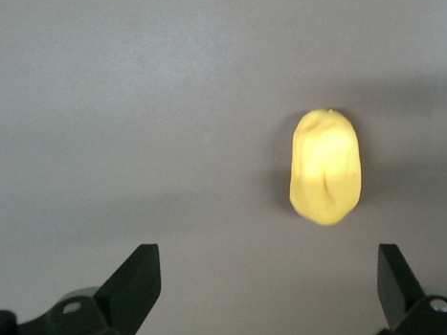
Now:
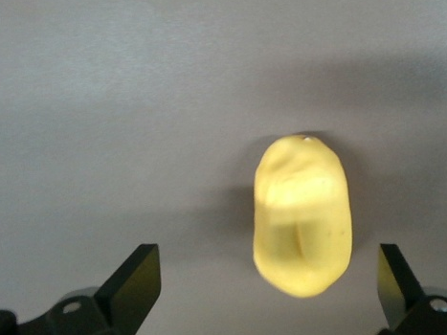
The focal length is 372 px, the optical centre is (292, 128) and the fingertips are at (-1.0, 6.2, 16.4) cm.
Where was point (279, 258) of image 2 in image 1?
[309, 194]
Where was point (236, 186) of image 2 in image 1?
[277, 149]
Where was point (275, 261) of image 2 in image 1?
[306, 196]
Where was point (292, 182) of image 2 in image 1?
[320, 139]
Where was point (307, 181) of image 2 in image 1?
[330, 138]
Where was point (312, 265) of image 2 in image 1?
[333, 197]
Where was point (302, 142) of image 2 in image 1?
[327, 112]
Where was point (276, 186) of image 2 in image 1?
[308, 142]
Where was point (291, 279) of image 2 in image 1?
[318, 209]
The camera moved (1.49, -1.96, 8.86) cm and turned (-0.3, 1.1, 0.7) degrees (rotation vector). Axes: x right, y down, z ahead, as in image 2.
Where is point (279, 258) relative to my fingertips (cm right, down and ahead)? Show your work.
In image 1: (309, 194)
Lens distortion: small
Corrected for the turn = (309, 194) rotated by (0.3, -1.1, -0.7) degrees = (303, 192)
Parallax in y = 192 - 258 = -66 px
Pixels from centre = 192 - 128 = 64 px
Depth = (focal length * move down - pixels from centre * move ahead) / parallax = (372 * (-1.96) - 64 * 8.86) / (-66) = (-729.12 - 567.04) / (-66) = -1296.16 / (-66) = 19.6 cm
Right of the camera = (x - centre x) * depth / focal length = (279 - 292) * 19.6 / 372 = -0.7 cm
Down from the camera = (y - centre y) * depth / focal length = (258 - 128) * 19.6 / 372 = 6.8 cm
Offset = (right, down, depth) - fingertips = (-0.7, 6.8, 19.6) - (-1.0, 6.2, 16.4) = (0.3, 0.6, 3.2) cm
Between the fingers? no
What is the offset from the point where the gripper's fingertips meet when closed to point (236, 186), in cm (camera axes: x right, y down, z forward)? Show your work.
In image 1: (277, 149)
Lens distortion: small
Corrected for the turn = (277, 149) rotated by (0.3, -1.1, -0.7) degrees = (270, 147)
Parallax in y = 147 - 186 = -39 px
Pixels from centre = 147 - 128 = 19 px
Depth = (focal length * move down - pixels from centre * move ahead) / parallax = (372 * (-1.96) - 19 * 8.86) / (-39) = (-729.12 - 168.34) / (-39) = -897.46 / (-39) = 23.0 cm
Right of the camera = (x - centre x) * depth / focal length = (236 - 292) * 23.0 / 372 = -3.5 cm
Down from the camera = (y - centre y) * depth / focal length = (186 - 128) * 23.0 / 372 = 3.6 cm
Offset = (right, down, depth) - fingertips = (-3.5, 3.6, 23.0) - (-1.0, 6.2, 16.4) = (-2.5, -2.6, 6.6) cm
Between the fingers? no
